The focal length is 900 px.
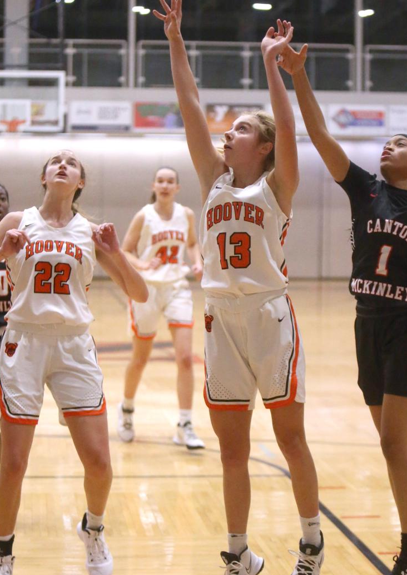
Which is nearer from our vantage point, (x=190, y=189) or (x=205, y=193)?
(x=205, y=193)

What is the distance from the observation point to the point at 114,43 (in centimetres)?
2052

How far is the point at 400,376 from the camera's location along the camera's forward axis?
3.47 meters

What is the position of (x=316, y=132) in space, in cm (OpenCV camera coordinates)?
(44, -61, 350)

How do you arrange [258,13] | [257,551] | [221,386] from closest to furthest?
[221,386] < [257,551] < [258,13]

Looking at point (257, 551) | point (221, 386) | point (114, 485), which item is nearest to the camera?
point (221, 386)

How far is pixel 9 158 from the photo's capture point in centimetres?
2269

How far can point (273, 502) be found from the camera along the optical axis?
508 centimetres

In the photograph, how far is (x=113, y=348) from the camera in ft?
35.6

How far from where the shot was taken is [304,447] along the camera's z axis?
11.2ft

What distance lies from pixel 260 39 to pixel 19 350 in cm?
2017

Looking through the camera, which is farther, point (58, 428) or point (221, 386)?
point (58, 428)

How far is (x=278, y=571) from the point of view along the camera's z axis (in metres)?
4.06

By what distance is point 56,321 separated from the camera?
12.1ft

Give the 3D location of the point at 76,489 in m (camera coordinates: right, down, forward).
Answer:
(-0.75, 1.19, 5.32)

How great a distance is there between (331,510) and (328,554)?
676mm

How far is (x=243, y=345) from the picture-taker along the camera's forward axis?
339 cm

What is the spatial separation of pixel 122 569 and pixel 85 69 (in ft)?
58.0

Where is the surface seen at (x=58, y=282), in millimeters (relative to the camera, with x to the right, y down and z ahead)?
(-603, -20, 3724)

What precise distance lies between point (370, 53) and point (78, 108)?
707cm

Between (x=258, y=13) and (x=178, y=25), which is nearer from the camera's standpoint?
(x=178, y=25)

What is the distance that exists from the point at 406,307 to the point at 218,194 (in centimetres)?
86

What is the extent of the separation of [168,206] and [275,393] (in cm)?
373
